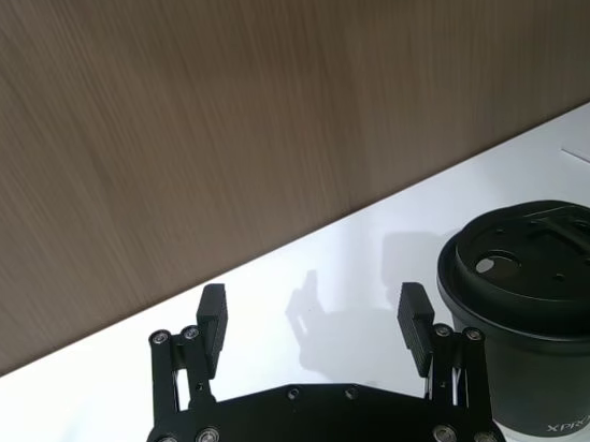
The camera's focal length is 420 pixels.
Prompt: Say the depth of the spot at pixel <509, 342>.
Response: Approx. 17.4 cm.

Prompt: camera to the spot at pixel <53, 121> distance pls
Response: Approx. 29.8 cm.

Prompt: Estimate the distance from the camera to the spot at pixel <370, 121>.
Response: Approx. 41.9 cm.

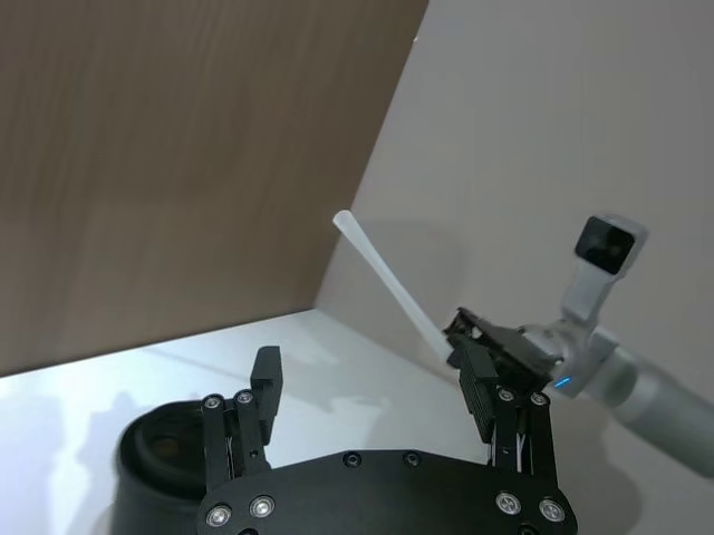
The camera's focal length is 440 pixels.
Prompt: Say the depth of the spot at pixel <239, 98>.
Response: Approx. 50.1 cm.

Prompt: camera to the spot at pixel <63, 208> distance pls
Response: Approx. 38.9 cm.

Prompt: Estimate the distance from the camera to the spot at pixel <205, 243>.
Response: Approx. 55.7 cm.

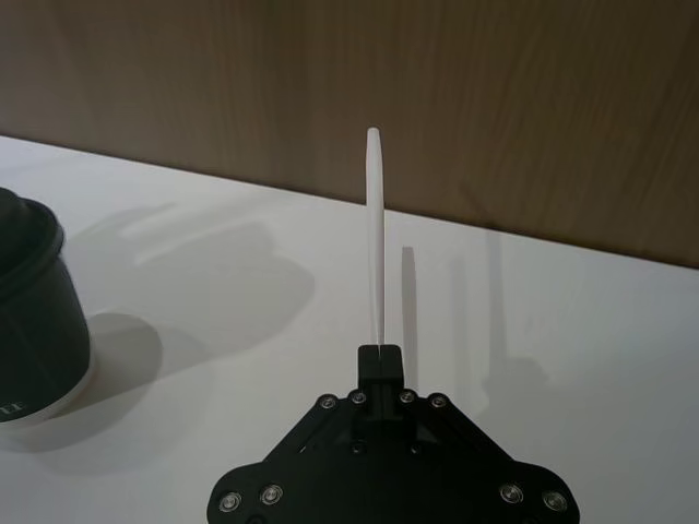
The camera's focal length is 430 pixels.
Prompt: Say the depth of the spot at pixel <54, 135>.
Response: Approx. 44.6 cm.

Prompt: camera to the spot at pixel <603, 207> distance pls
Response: Approx. 33.1 cm.

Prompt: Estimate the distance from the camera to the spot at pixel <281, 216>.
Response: Approx. 35.3 cm.

